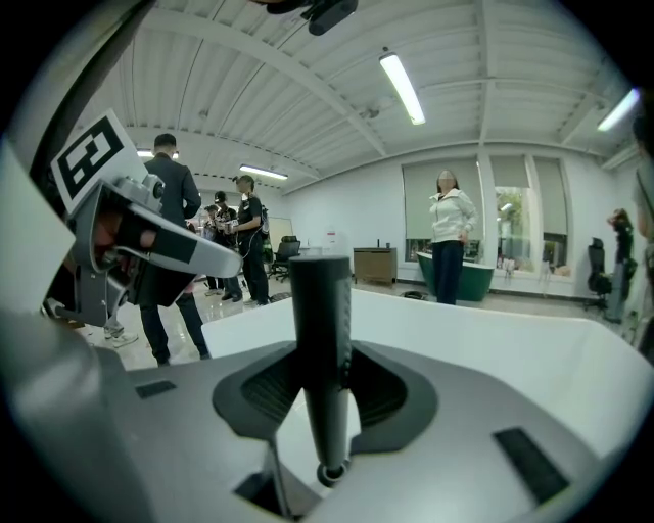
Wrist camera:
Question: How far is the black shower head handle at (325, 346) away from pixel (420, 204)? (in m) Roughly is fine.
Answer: about 3.5 m

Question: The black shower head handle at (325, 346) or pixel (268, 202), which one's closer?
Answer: the black shower head handle at (325, 346)

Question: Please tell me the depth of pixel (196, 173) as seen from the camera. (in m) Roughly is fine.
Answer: about 2.9 m

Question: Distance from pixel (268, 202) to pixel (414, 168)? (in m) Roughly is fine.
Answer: about 4.2 m

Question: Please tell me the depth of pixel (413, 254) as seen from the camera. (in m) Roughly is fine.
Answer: about 3.0 m

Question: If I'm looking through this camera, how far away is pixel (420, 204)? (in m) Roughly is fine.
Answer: about 2.8 m

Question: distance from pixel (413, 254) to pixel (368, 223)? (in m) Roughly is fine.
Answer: about 1.2 m

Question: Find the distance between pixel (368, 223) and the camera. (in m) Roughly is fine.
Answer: about 3.5 m

